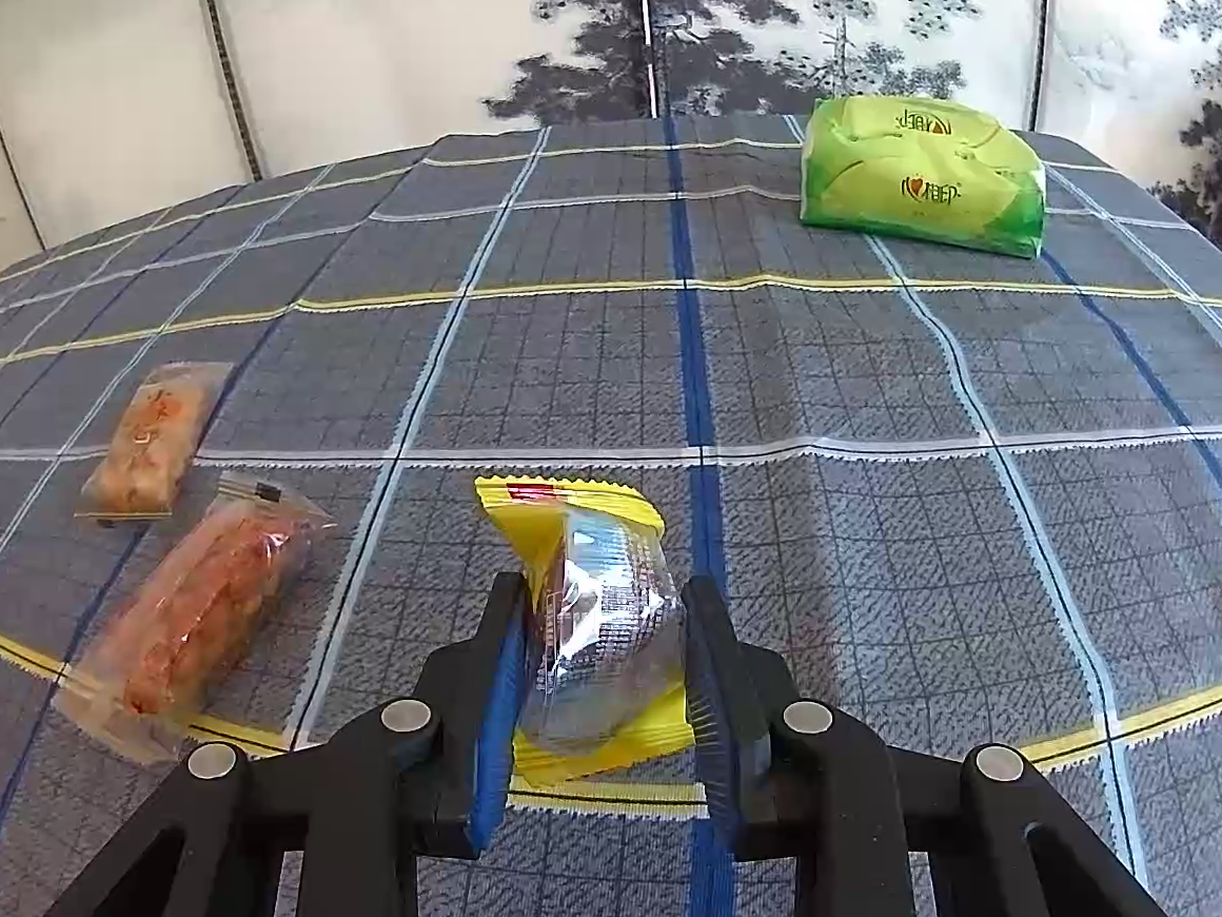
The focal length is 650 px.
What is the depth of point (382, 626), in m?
0.17
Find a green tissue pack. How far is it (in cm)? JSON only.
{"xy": [889, 164], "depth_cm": 28.5}
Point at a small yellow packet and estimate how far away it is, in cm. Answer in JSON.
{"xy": [608, 702], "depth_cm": 10.1}
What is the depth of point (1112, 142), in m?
0.61
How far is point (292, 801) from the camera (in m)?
0.06
